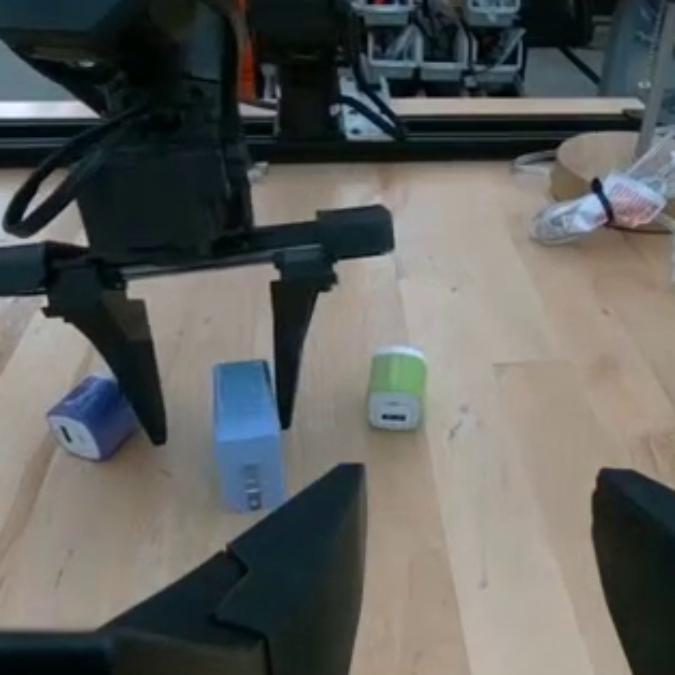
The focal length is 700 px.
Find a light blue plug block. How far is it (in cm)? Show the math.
Location: (246, 403)
Opposite edges: (240, 361), (254, 511)
Span in the image = √((254 - 240)² + (511 - 361)²) = 151 px
True span ≈ 7.1 cm
Distance = focal length · true span / span in the image = 700 · 7.1 / 151 = 32.9 cm
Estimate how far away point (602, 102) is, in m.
0.781
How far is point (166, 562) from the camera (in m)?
0.302
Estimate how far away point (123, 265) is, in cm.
30.9
